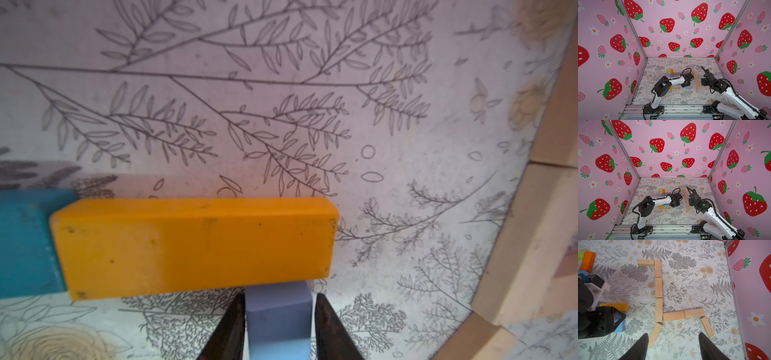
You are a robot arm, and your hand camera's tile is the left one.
How much do the fingers need to go left or right to get in line with the yellow-orange block at (193,246)?
left: 29 millimeters

how far is the light blue block at (278,324) away from the gripper tips
approx. 14 millimeters

wrist camera vertical offset from the gripper axis to the yellow-orange block at (193,246)
up: 41 millimeters

